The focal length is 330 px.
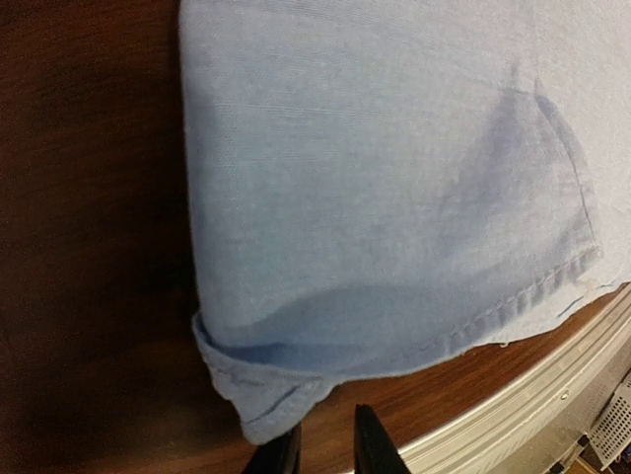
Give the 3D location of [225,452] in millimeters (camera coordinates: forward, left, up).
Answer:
(92, 33, -68)

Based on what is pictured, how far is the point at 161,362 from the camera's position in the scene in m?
0.07

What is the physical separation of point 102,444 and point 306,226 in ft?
0.30

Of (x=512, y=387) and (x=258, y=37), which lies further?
(x=512, y=387)

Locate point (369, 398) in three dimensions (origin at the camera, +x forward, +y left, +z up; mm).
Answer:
(108, -16, -53)

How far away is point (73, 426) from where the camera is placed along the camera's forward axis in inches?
2.66

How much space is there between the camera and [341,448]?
0.12 meters

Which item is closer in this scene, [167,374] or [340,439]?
[167,374]

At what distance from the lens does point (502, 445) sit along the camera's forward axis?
20.2 cm

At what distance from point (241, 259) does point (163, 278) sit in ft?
0.07

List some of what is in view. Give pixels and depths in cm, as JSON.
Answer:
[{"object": "table", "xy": [89, 247], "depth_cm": 5.7}]

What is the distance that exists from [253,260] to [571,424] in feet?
1.72

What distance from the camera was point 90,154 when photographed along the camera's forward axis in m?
0.05

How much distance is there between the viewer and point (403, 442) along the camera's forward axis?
13.3cm

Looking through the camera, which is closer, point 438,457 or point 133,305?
point 133,305

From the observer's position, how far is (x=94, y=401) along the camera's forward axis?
0.07m

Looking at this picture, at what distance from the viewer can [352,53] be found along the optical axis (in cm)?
5.8

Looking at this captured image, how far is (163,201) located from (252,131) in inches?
0.90
